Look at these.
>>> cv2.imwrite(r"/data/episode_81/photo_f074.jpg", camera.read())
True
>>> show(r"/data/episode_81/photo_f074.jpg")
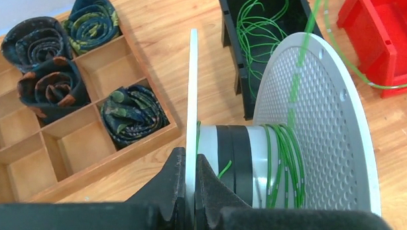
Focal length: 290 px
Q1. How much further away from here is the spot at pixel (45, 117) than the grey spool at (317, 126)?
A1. Around 24.9 cm

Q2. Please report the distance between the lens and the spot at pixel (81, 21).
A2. Around 46.1 cm

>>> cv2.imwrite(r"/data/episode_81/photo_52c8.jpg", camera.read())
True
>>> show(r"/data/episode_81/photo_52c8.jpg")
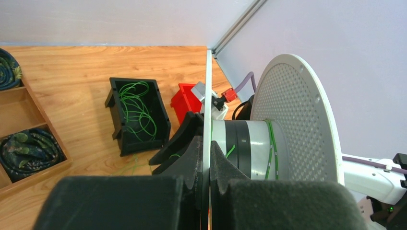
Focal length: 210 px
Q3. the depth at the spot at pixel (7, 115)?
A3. Around 39.7 cm

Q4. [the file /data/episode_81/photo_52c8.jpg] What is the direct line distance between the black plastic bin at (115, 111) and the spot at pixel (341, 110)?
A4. Around 72.6 cm

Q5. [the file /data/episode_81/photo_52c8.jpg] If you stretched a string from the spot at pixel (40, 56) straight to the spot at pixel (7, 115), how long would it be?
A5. Around 17.0 cm

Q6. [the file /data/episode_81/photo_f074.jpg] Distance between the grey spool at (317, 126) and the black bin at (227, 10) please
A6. Around 31.1 cm

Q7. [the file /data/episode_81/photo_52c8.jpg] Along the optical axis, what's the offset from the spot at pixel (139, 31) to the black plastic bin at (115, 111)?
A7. Around -14.5 cm

